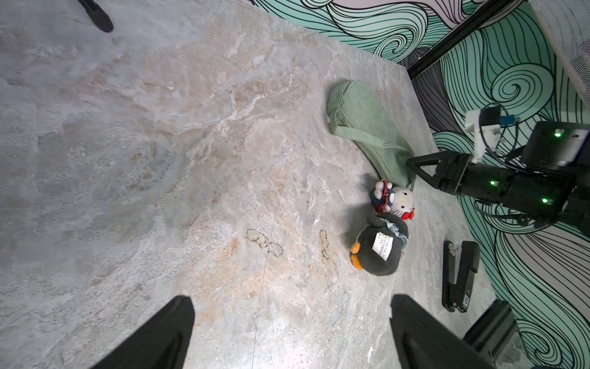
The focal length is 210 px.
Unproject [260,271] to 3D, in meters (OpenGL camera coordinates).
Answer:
(-0.041, -0.102, -0.271)

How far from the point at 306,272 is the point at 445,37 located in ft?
2.620

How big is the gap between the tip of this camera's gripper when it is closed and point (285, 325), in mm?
207

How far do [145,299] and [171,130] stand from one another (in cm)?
18.5

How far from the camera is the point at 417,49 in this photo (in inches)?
26.25

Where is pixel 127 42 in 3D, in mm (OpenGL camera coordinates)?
(-217, 180, -273)

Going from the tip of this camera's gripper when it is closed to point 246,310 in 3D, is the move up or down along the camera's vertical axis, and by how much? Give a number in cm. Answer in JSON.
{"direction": "down", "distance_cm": 8.8}

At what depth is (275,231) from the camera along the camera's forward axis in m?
0.298

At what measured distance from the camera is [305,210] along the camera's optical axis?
33.4 centimetres

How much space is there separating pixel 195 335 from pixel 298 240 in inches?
6.42

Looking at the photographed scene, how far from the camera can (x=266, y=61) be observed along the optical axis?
0.391 metres

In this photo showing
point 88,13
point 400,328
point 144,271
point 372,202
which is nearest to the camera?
point 400,328

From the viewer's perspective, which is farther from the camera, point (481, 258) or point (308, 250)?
point (481, 258)

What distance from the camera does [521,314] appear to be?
1.861 feet

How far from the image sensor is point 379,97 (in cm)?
56.1

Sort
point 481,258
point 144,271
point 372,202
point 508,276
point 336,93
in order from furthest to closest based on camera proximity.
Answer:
1. point 481,258
2. point 508,276
3. point 336,93
4. point 372,202
5. point 144,271

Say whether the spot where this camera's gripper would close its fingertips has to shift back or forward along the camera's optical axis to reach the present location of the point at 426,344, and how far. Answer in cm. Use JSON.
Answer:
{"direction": "back", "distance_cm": 2.5}

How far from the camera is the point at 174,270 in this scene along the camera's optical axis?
226 mm

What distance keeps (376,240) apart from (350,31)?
526mm

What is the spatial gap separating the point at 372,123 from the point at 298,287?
1.312 ft

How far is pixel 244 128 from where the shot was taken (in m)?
0.323

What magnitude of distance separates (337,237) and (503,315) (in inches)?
22.78

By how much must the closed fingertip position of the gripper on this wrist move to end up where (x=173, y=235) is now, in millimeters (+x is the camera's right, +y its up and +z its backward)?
(-134, 0, -140)

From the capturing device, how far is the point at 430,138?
0.640 m

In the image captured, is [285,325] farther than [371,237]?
No

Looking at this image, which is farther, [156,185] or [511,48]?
[511,48]

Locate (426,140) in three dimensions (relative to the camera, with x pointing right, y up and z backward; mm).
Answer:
(412, 136, -628)
